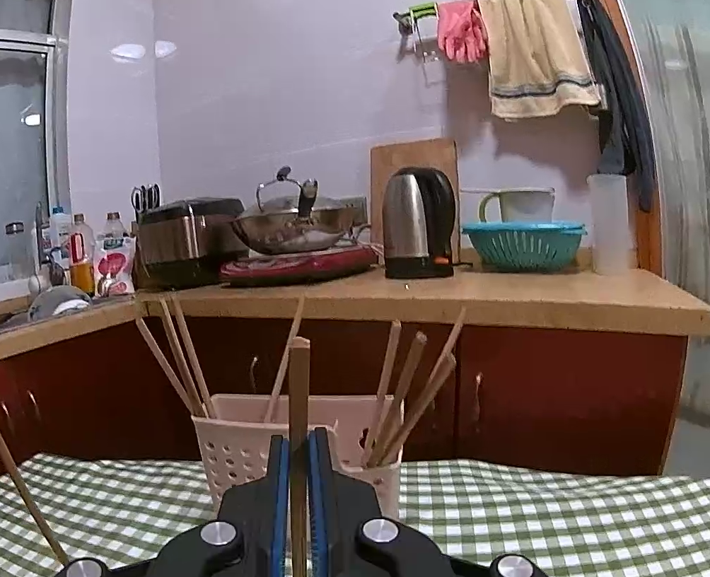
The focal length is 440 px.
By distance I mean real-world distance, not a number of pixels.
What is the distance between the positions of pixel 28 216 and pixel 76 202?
0.617 feet

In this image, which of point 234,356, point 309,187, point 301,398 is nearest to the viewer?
point 301,398

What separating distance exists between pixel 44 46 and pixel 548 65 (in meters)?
1.781

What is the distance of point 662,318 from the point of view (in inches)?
19.60

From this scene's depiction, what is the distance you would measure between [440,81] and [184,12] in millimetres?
1183

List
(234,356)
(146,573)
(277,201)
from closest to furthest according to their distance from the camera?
(146,573)
(234,356)
(277,201)

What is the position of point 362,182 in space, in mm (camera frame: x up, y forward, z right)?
(323, 1303, 27)

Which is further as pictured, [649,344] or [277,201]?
[277,201]

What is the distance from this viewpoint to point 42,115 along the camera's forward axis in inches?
52.15

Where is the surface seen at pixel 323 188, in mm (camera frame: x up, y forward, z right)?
(320, 1359, -95)

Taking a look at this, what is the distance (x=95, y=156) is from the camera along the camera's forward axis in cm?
138.4

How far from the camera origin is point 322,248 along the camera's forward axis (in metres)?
1.034

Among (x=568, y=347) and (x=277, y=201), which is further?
(x=277, y=201)

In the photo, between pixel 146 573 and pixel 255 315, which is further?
pixel 255 315

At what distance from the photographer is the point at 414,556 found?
0.064 meters

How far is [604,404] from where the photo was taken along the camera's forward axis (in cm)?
56.3

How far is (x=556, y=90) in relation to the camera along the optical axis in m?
0.922

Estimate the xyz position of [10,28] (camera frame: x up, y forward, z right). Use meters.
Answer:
(1.161, 1.123, -1.344)

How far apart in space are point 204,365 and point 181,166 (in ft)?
3.418

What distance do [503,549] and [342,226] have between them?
2.734ft

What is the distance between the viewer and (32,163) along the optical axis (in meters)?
1.305

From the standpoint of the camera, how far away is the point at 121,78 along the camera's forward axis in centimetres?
146.5

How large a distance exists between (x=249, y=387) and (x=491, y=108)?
962mm
